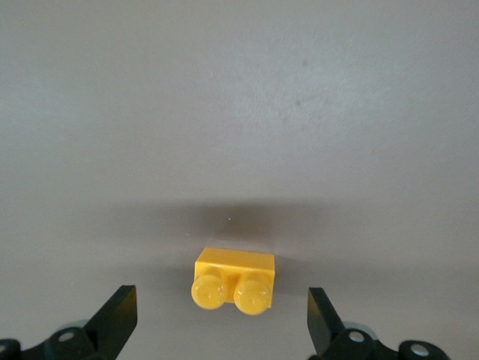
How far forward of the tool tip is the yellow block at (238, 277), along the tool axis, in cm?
5.3
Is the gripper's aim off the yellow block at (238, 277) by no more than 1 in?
yes
